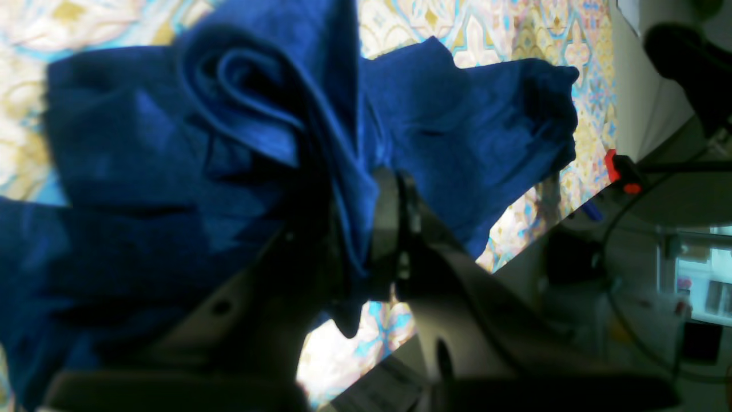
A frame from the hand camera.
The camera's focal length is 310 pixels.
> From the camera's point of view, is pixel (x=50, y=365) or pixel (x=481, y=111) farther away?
pixel (x=481, y=111)
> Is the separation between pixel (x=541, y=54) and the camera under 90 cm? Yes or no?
yes
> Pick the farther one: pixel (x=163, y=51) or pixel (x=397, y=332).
pixel (x=397, y=332)
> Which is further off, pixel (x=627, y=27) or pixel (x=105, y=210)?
pixel (x=627, y=27)
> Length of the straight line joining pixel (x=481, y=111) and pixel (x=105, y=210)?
28.8 cm
